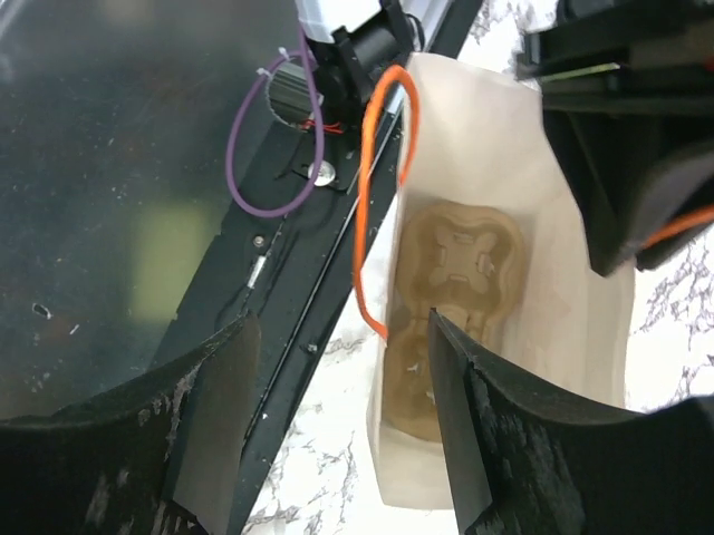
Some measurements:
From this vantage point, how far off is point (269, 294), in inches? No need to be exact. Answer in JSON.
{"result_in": 18}

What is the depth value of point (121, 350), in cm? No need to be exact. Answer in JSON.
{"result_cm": 46}

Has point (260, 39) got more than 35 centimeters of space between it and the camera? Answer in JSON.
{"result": true}

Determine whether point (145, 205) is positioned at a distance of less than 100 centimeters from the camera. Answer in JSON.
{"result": true}

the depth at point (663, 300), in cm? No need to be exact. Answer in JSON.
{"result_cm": 46}

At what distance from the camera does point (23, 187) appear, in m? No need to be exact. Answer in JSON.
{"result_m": 0.49}

